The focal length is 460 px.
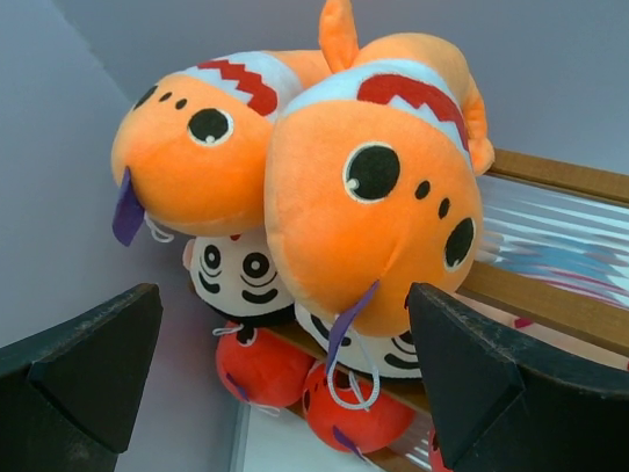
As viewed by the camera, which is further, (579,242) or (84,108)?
(84,108)

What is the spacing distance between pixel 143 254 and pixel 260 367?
15.8cm

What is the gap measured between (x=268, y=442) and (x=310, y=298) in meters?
0.386

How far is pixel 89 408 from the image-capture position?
98 mm

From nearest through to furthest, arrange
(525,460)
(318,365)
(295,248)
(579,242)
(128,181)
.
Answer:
(525,460) < (295,248) < (128,181) < (579,242) < (318,365)

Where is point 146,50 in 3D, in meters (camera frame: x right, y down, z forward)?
(-0.151, -0.167, 0.403)

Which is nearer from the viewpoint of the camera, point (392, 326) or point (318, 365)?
point (392, 326)

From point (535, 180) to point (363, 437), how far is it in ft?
0.851

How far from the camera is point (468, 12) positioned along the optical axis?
36.8cm

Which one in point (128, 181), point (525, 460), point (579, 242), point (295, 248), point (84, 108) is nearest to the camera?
point (525, 460)

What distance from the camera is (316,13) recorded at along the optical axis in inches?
14.66

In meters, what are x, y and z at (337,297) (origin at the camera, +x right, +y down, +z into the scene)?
(0.009, 0.025, 0.183)

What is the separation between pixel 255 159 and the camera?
0.777 ft

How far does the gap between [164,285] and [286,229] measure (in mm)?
314

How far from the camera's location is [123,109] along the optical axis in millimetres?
434

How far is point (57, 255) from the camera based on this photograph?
1.101ft

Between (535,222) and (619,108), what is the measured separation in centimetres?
26.1

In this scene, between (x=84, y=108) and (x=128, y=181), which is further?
(x=84, y=108)

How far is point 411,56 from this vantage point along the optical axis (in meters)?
0.222

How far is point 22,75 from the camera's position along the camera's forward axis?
0.324 m

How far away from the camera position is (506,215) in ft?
0.897

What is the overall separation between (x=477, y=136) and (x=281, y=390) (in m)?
0.303

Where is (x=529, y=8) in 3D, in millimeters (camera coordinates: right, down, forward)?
(171, -181, 364)
